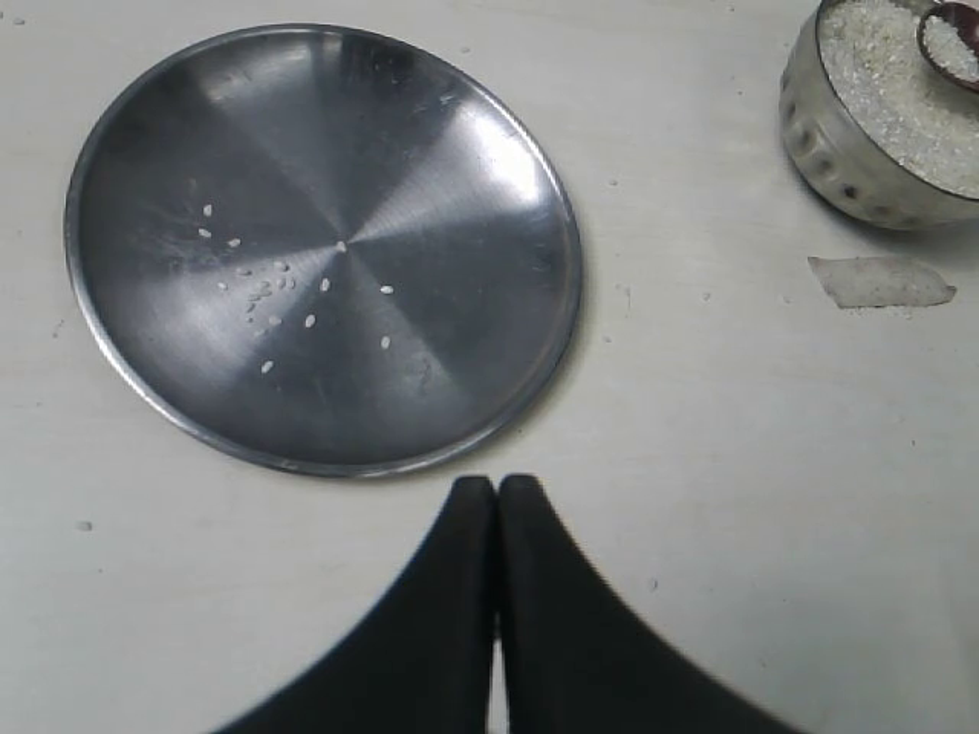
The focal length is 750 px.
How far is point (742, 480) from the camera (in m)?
0.323
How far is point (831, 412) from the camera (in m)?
0.351
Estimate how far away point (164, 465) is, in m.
0.259
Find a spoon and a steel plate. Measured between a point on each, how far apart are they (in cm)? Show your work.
Spoon: pixel (959, 61), depth ~ 40.1 cm
Steel plate: pixel (325, 245), depth ~ 30.7 cm
Offset in the image plane ~ 33.4 cm
Depth offset = 40.1 - 30.7 = 9.4 cm
Straight-line distance = sqrt(offset in the image plane**2 + depth offset**2) = sqrt(33.4**2 + 9.4**2) = 34.7 cm
